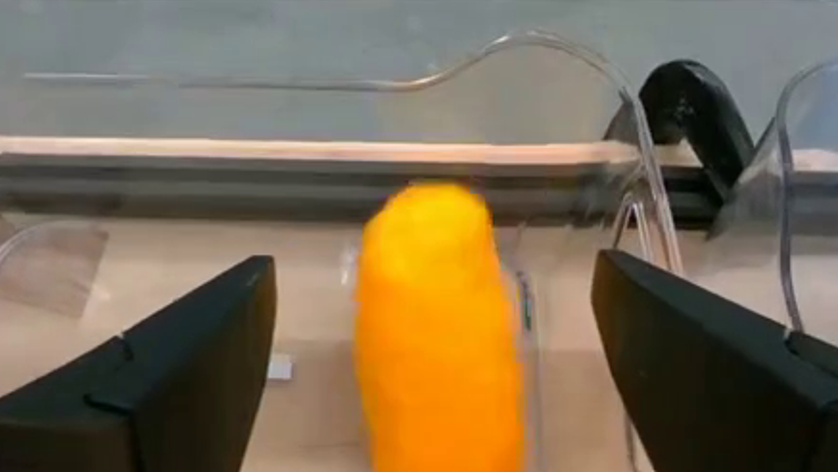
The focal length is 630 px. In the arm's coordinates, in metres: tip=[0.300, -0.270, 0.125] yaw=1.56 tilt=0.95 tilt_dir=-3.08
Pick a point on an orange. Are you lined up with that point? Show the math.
Orange: pixel (438, 367)
Where the gripper would land if it went straight down: (453, 408)
Offset right in the image ≈ -0.003 m
Offset up in the image ≈ 0.012 m
Image right, in the arm's axes = (cos(yaw), sin(yaw)) = (cos(1.56), sin(1.56)) = (0.011, 1.000)
Image up, in the arm's axes = (-sin(yaw), cos(yaw)) = (-1.000, 0.011)
Move = offset right × image right + offset up × image up = -0.003 × (0.011, 1.000) + 0.012 × (-1.000, 0.011) = (-0.012, -0.003) m
New position = tip + move = (0.300, -0.270) + (-0.012, -0.003) = (0.288, -0.273) m
Distance to move = √((-0.012)² + (-0.003)²) = 0.012 m
Lined up (within 0.02 m)? 0.012 < 0.02, so yes
